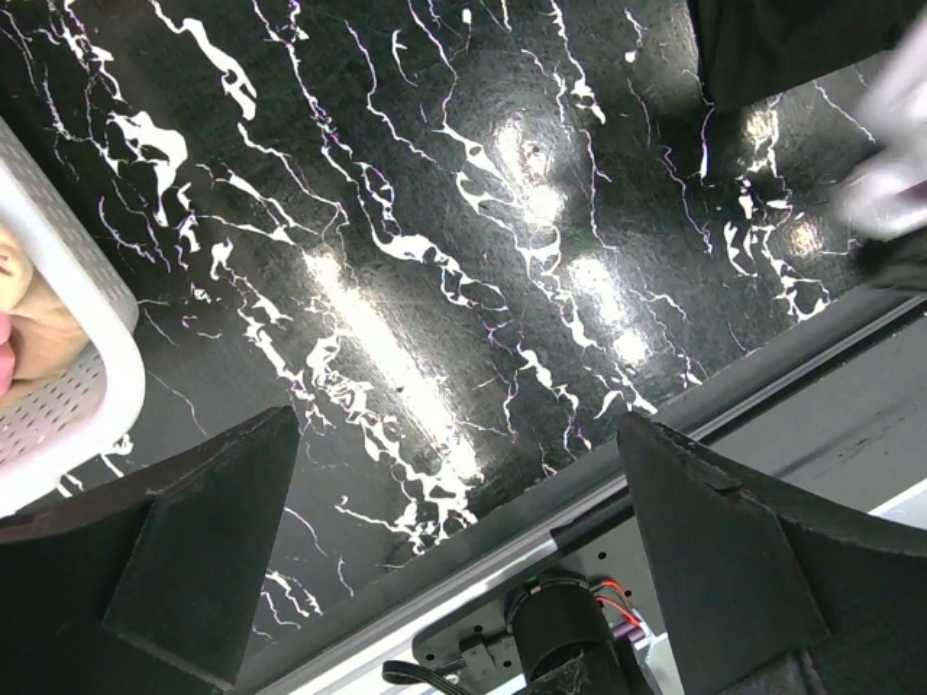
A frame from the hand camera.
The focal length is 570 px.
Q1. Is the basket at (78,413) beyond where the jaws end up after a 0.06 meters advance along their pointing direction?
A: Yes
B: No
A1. B

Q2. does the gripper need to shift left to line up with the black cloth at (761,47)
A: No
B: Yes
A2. A

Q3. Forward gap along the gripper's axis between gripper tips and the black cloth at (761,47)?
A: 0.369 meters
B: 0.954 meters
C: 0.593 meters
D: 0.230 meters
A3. D

